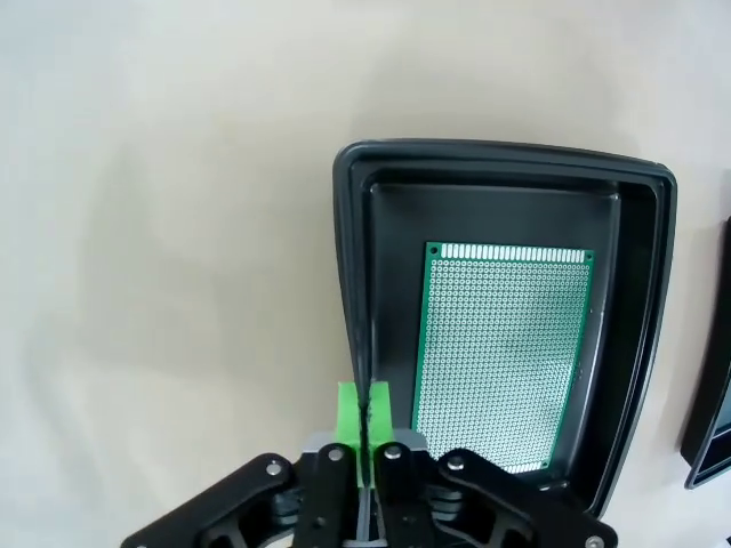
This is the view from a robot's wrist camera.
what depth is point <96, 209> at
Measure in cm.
15.1 cm
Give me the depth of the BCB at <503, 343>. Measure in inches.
6.7 in
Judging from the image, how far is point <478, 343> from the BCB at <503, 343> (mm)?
12 mm
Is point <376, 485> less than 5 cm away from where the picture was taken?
no
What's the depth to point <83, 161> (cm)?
14.6 cm
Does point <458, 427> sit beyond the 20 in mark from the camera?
no
